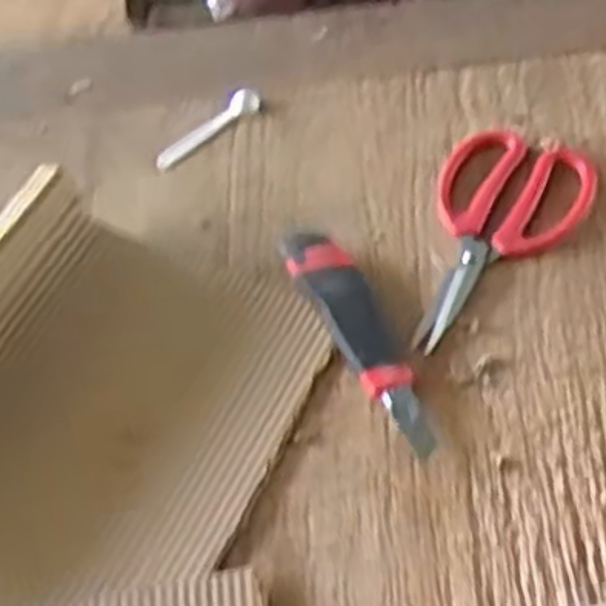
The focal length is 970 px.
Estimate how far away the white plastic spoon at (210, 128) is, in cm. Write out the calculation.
Opposite edges: (155, 161), (259, 94)
Physical size parallel to the image plane ≈ 9.6 cm
Apparent size = √((259 - 155)² + (161 - 94)²) = 124 px
Distance from the camera = focal length × physical size / apparent size = 970 × 9.6 / 124 = 75.1 cm
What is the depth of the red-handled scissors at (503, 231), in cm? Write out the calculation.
Opposite edges: (412, 339), (598, 178)
Physical size parallel to the image plane ≈ 17.2 cm
Apparent size = √((598 - 412)² + (339 - 178)²) = 246 px
Distance from the camera = focal length × physical size / apparent size = 970 × 17.2 / 246 = 67.8 cm
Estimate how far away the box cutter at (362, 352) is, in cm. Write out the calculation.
Opposite edges: (296, 231), (435, 446)
Physical size parallel to the image plane ≈ 16.6 cm
Apparent size = √((435 - 296)² + (446 - 231)²) = 256 px
Distance from the camera = focal length × physical size / apparent size = 970 × 16.6 / 256 = 62.9 cm
